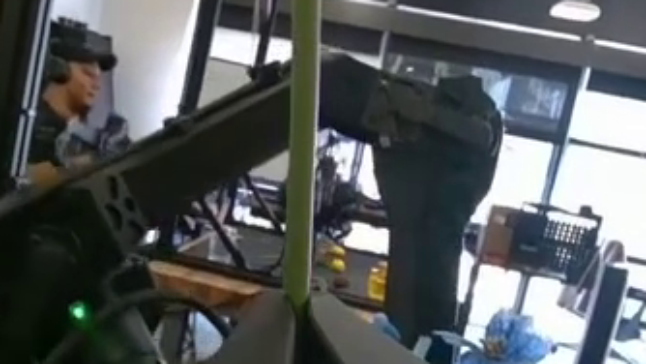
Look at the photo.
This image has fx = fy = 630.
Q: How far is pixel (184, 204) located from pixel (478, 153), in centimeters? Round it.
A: Somewhere around 18 cm.
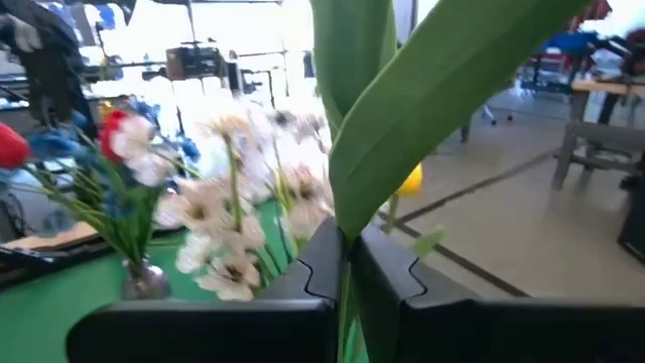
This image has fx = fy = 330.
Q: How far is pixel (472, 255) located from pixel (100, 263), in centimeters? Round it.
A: Somewhere around 187 cm.
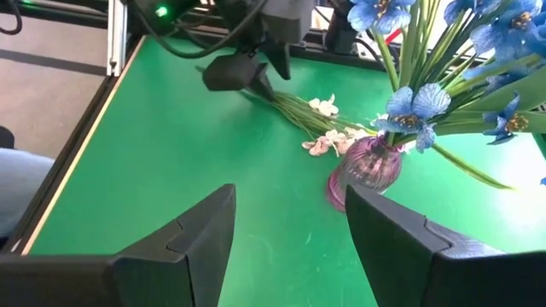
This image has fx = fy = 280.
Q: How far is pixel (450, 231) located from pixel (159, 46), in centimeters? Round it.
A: Somewhere around 53 cm.
